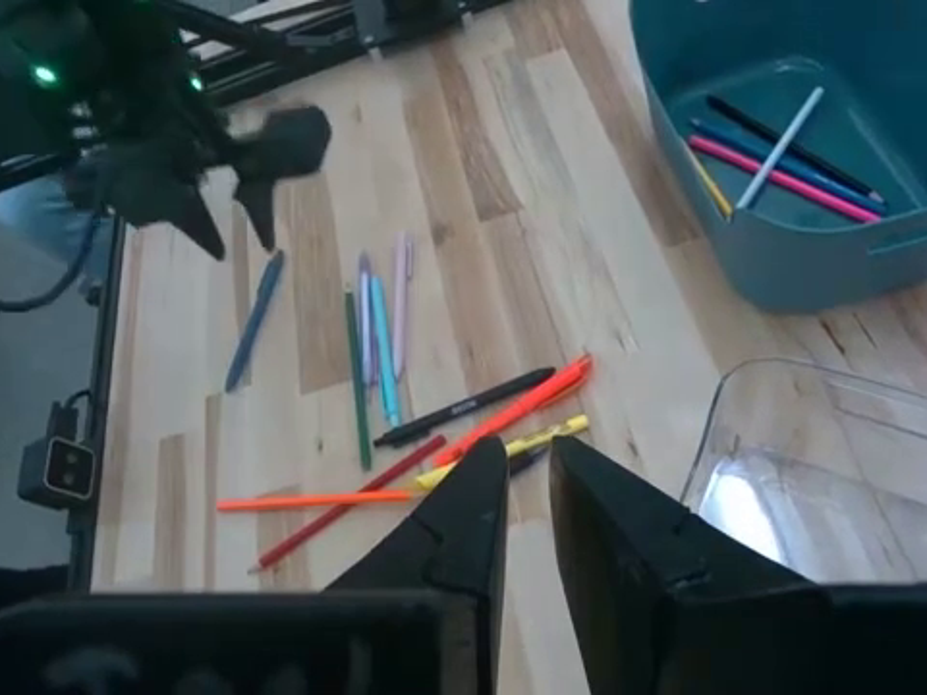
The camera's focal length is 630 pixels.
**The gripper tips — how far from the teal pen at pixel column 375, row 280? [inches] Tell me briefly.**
Something like 17.6 inches.

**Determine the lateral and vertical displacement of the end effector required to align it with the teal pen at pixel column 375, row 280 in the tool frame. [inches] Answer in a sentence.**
You'd move 3.5 inches to the left and 3.0 inches down.

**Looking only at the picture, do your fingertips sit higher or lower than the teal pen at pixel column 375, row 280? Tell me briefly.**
The fingertips are lower in the picture.

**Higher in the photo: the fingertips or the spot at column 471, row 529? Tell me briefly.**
The fingertips are higher in the photo.

